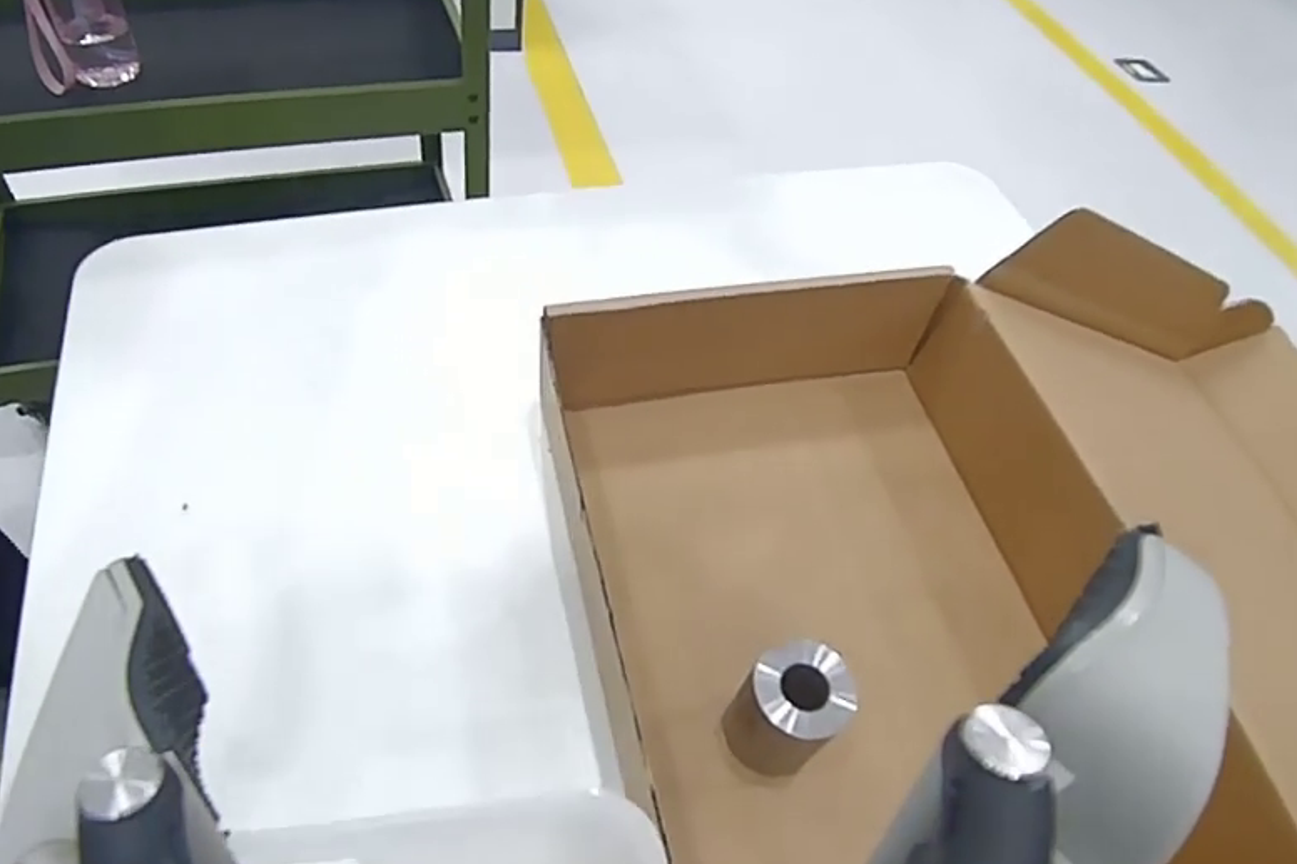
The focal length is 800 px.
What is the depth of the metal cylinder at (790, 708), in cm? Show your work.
True span ≈ 3.5 cm
Edge pixels: (754, 665), (822, 746)
Apparent span = √((822 − 754)² + (746 − 665)²) = 106 px
Distance = focal length × true span / apparent span = 800 × 3.5 / 106 = 26.4 cm
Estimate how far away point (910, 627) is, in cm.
35.1
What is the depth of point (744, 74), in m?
1.73
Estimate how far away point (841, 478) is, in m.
0.39
